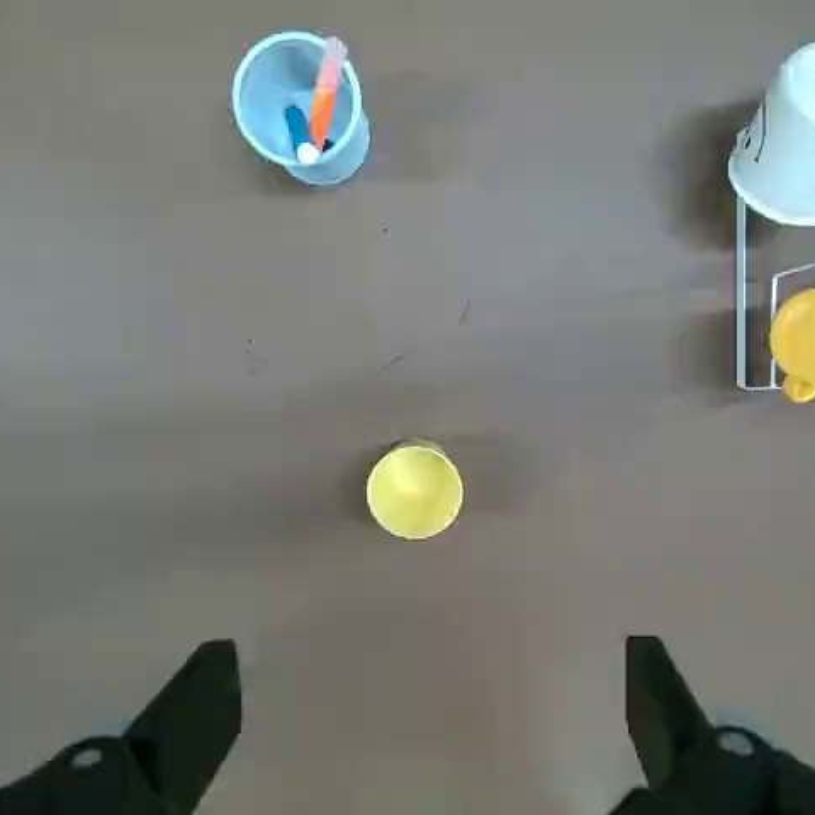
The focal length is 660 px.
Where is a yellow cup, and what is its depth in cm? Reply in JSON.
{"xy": [415, 493], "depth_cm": 55.9}
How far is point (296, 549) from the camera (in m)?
0.617
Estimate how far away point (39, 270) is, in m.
0.570
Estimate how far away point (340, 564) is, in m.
0.620
